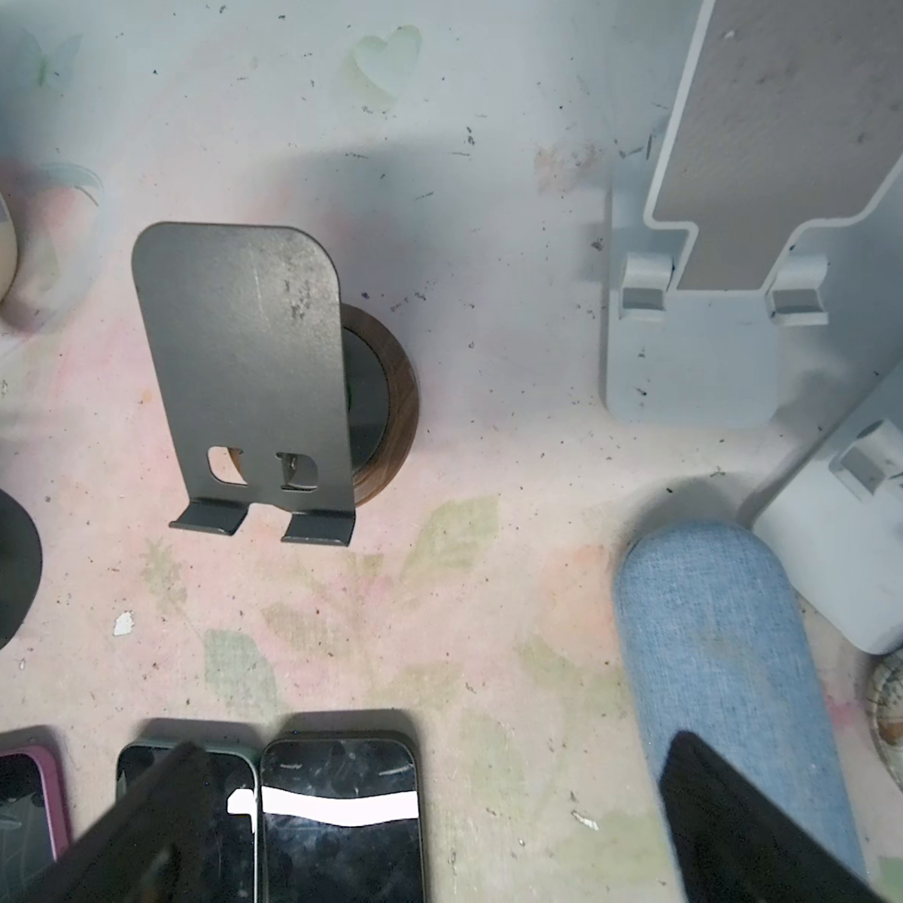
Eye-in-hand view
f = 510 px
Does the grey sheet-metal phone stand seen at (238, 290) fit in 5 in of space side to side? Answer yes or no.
yes
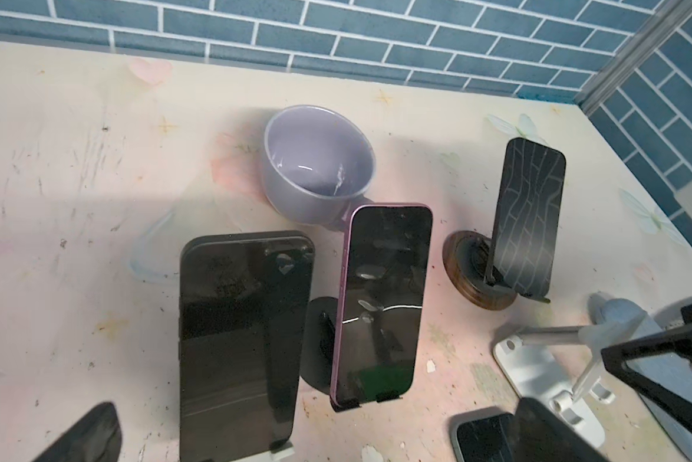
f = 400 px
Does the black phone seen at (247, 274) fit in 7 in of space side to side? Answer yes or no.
yes
